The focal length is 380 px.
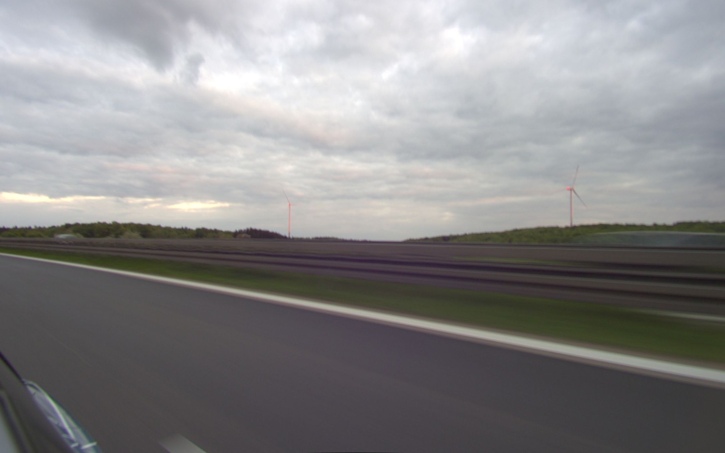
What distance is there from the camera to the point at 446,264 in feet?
28.6

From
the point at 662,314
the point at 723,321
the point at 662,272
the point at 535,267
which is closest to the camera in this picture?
the point at 723,321

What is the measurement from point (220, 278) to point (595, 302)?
9639mm

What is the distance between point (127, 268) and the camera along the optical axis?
51.9ft

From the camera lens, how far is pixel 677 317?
488 centimetres

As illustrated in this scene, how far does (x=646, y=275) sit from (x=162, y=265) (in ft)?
49.4

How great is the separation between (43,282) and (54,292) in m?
3.17

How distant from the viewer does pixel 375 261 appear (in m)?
10.1

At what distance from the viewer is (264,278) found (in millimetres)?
10560

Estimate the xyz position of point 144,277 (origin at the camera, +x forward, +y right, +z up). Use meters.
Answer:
(12.77, -7.22, -1.72)

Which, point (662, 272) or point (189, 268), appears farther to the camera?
point (189, 268)

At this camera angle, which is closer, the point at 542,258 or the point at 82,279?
the point at 542,258

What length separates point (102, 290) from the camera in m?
10.00

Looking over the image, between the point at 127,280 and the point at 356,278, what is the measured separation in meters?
8.65

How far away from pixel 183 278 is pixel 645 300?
11785 mm

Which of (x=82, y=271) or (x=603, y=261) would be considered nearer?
(x=603, y=261)

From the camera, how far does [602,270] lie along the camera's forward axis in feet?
23.2

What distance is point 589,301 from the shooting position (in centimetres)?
510

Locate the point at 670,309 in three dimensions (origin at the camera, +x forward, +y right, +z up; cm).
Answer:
(454, 378, -98)

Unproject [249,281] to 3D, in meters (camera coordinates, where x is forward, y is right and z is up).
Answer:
(10.41, -2.96, -1.50)

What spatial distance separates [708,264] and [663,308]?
70 centimetres

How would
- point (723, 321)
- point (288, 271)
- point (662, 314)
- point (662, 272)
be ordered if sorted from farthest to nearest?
1. point (288, 271)
2. point (662, 272)
3. point (662, 314)
4. point (723, 321)

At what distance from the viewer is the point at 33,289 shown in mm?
10493
